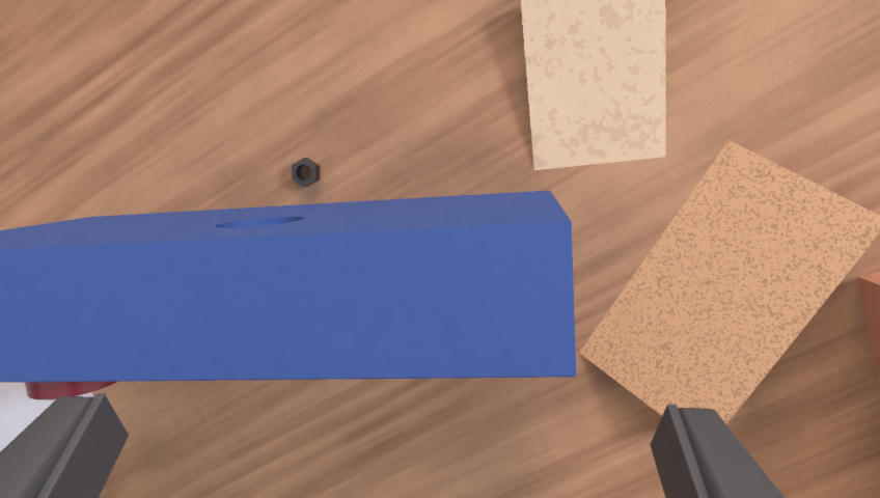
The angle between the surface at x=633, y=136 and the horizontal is 11°.
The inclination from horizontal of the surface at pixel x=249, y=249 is 0°.
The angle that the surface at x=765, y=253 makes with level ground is 24°.
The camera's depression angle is 77°.
